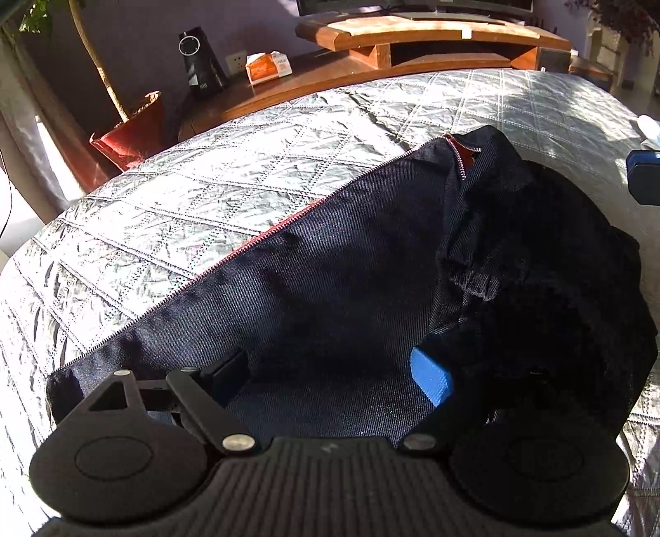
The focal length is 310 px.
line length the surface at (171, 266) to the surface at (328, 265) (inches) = 5.3
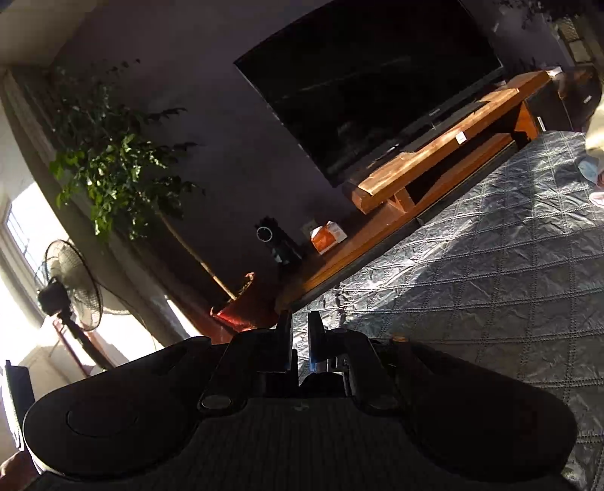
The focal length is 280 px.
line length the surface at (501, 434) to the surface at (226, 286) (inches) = 45.4
